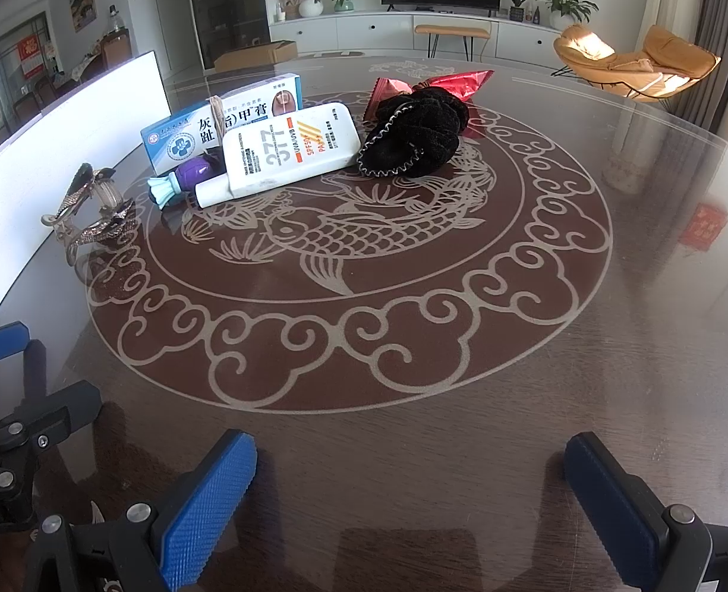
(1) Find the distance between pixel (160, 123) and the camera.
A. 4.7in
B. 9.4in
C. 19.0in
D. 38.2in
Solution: B
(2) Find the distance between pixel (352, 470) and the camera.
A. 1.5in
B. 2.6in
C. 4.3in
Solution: C
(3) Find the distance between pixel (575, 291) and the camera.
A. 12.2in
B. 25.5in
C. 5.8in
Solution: C
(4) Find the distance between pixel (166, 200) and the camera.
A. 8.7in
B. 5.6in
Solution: A
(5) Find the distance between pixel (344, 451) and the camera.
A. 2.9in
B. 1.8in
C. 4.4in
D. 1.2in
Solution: C
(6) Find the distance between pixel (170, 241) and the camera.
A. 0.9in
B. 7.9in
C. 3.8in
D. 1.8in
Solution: B
